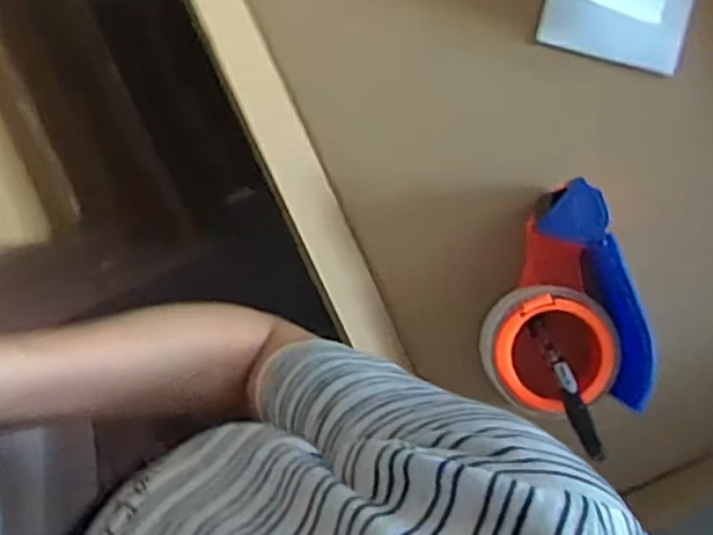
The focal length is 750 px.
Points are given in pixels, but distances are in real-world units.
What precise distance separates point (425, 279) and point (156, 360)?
7.87 inches

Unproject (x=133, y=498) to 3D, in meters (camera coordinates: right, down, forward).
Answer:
(-0.107, 0.111, 0.366)

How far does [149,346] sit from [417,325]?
0.648ft

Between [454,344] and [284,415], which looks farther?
[454,344]

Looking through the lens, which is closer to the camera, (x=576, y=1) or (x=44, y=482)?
(x=576, y=1)

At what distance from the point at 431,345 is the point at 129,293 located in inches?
20.31

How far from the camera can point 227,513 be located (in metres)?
0.329

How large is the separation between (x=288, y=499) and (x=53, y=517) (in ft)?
1.251

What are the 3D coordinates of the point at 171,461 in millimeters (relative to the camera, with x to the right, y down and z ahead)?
(-94, 99, 386)

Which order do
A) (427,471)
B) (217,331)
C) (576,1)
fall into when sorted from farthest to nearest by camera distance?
(576,1) → (217,331) → (427,471)

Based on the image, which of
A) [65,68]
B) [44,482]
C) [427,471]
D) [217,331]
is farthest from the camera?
[65,68]

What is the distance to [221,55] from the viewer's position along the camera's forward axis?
505 millimetres

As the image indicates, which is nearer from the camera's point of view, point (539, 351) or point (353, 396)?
point (353, 396)

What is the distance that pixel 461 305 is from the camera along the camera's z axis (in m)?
0.542

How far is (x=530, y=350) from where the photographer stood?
20.18 inches

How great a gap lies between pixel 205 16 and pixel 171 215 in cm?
52.3

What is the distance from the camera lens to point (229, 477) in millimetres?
347

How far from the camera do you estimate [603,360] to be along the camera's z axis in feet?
1.597

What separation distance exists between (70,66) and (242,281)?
1.173 feet

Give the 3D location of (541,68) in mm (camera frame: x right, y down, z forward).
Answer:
(138, -148, 557)

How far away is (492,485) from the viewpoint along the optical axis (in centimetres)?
27.4

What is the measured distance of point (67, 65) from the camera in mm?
962

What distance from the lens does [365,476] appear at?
0.310 m
